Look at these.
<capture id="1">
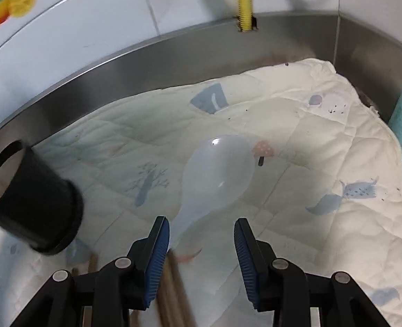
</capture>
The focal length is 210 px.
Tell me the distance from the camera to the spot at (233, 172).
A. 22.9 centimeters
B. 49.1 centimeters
A
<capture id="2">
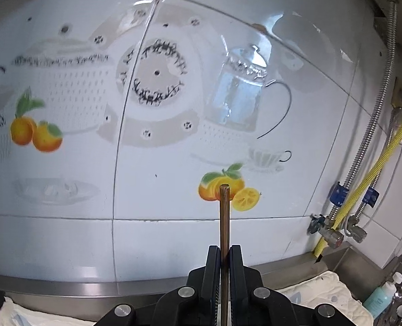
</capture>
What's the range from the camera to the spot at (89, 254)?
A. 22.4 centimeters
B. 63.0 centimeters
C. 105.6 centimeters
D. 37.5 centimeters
A
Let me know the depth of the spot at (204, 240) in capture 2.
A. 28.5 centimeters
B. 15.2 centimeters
A
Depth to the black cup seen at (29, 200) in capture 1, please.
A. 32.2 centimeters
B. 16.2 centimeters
B
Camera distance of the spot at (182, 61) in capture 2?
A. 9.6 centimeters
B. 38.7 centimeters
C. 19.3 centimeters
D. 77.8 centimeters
C
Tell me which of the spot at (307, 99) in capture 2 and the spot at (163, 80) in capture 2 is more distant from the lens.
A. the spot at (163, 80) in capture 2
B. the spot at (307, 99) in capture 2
B
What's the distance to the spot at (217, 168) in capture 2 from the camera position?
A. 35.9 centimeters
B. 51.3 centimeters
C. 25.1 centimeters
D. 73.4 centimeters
C
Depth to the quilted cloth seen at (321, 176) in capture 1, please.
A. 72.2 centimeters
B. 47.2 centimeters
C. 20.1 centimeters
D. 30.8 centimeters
C
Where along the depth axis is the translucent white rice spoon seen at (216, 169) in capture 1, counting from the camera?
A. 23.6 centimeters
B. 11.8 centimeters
A
